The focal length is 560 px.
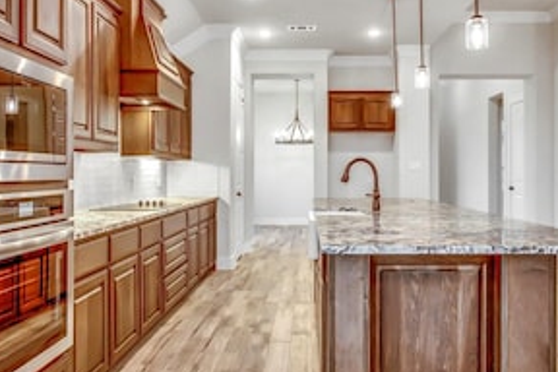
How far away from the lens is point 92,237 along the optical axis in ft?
9.24

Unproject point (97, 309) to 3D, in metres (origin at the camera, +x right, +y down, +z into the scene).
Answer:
(-0.91, 0.63, 2.92)

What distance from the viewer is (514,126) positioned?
7994 mm

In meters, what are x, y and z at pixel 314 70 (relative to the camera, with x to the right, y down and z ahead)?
(0.53, -1.66, 8.01)

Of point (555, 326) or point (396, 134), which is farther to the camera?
point (396, 134)

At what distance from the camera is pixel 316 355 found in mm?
3458

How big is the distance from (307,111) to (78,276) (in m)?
9.21

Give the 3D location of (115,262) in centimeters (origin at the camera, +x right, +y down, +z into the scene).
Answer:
(-89, 42, 315)

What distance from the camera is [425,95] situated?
25.1 ft

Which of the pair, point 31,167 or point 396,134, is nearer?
point 31,167

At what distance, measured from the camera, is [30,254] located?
6.60 feet

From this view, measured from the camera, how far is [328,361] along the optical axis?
2365 mm

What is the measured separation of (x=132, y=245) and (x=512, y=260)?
7.24 ft

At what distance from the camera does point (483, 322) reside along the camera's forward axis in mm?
2293

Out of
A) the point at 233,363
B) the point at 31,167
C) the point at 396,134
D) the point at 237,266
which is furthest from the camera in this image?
the point at 396,134

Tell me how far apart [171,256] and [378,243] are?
2.68 meters

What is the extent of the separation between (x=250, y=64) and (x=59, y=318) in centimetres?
625

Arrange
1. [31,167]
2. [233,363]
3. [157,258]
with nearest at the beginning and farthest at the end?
[31,167]
[233,363]
[157,258]

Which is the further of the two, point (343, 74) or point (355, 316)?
point (343, 74)

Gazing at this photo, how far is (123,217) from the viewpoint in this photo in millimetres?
3551

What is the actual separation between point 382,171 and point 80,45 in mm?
6333

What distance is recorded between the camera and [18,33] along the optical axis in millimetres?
2008

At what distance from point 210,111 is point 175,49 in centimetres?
81
